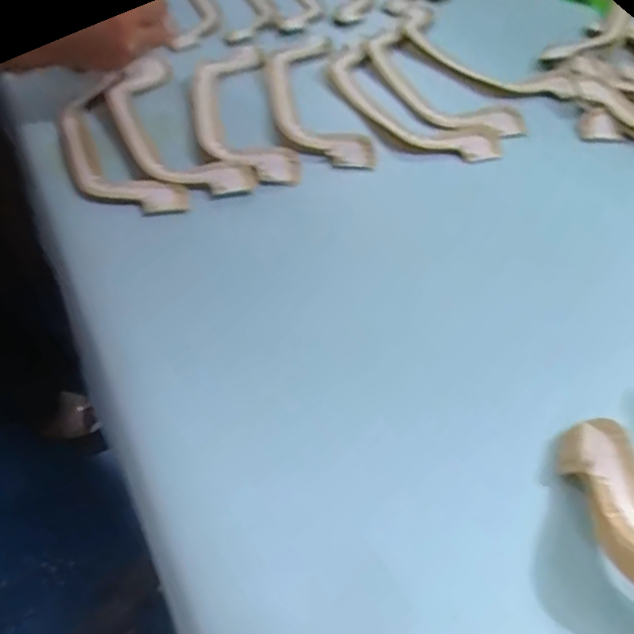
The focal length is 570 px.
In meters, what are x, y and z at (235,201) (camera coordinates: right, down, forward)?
(-0.071, -0.101, 0.503)

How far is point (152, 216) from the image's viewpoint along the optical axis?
48.7cm

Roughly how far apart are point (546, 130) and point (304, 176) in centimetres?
24.7

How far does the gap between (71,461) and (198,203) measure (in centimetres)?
85.3

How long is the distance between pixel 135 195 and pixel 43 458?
2.827 feet

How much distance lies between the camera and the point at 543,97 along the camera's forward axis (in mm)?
612

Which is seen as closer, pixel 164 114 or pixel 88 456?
pixel 164 114

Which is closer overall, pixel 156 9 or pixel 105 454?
pixel 156 9

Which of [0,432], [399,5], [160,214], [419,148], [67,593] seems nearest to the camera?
[160,214]

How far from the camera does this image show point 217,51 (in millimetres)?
759

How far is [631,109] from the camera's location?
22.24 inches

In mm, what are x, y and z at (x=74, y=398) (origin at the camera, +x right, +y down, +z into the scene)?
(-495, 166, 1171)

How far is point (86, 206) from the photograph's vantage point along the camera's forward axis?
50.0cm

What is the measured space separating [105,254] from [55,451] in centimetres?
76.9

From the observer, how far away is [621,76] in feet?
1.999

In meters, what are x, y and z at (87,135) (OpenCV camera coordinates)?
(-0.241, -0.191, 0.603)

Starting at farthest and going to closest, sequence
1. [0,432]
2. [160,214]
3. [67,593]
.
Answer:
[0,432] → [67,593] → [160,214]

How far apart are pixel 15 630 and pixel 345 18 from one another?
1.069 metres

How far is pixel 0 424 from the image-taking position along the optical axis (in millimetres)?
1102

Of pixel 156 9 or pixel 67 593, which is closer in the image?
pixel 156 9

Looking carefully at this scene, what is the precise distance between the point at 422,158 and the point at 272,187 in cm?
14.3

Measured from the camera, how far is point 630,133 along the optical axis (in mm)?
555

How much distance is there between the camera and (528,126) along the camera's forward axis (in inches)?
22.39
